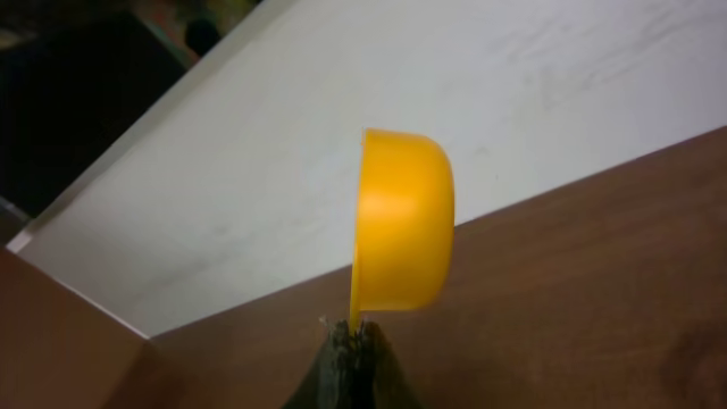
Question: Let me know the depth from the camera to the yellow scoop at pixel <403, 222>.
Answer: 9.3cm

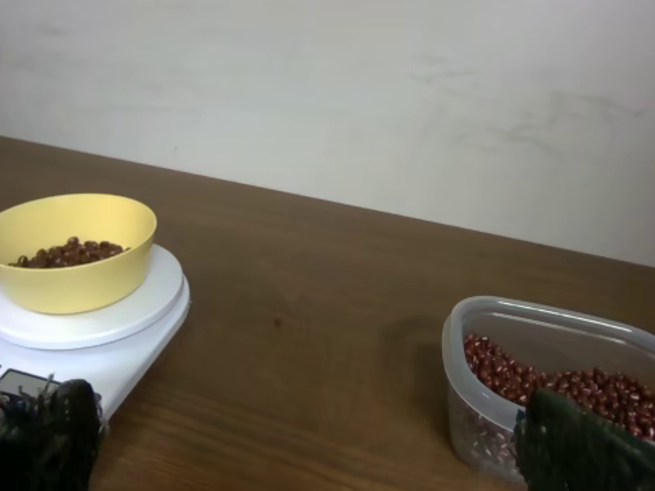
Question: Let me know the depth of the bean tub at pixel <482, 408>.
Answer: 24.1cm

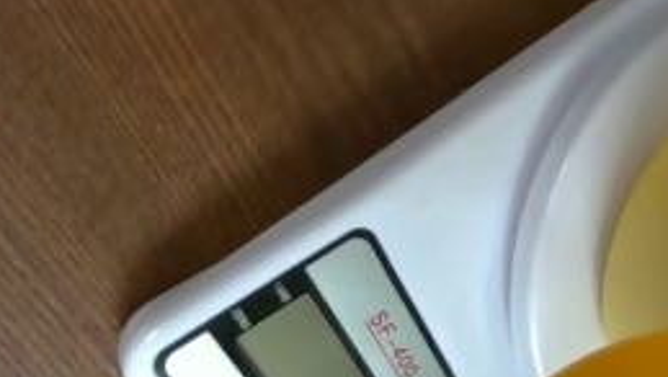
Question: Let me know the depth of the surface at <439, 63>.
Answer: 21.4cm

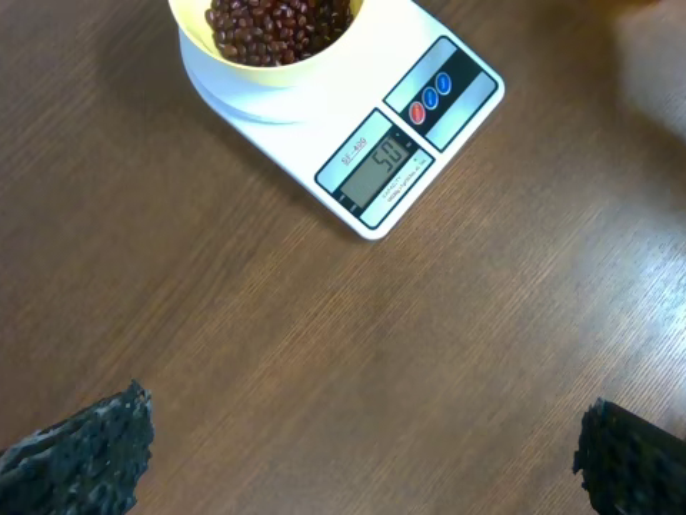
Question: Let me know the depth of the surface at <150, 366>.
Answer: 32.7cm

